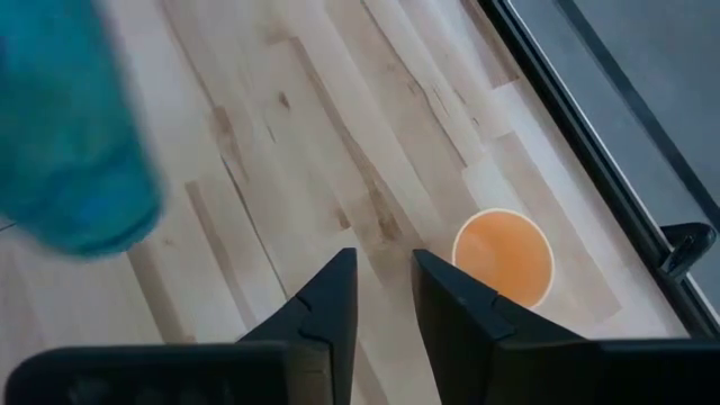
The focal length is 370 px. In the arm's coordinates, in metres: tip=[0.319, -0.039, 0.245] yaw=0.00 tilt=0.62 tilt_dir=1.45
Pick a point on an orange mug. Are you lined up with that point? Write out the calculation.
Orange mug: at (503, 258)
Spot straight below the gripper: (348, 287)
Gap right in the picture: about 0.147 m
Gap up in the picture: about 0.027 m
Picture right, in the arm's axes = (cos(yaw), sin(yaw)) = (cos(0.00), sin(0.00)) = (1.000, 0.000)
Picture up, in the arm's axes = (-sin(yaw), cos(yaw)) = (0.000, 1.000)
Move = gap right * picture right + gap up * picture up = 0.147 * (1.000, 0.000) + 0.027 * (0.000, 1.000) = (0.147, 0.027) m
Goal = tip + move = (0.319, -0.039) + (0.147, 0.027) = (0.466, -0.012) m
Length of the move = sqrt(0.147^2 + 0.027^2) = 0.149 m
Lined up (within 0.02 m)? 0.149 >= 0.02, so no
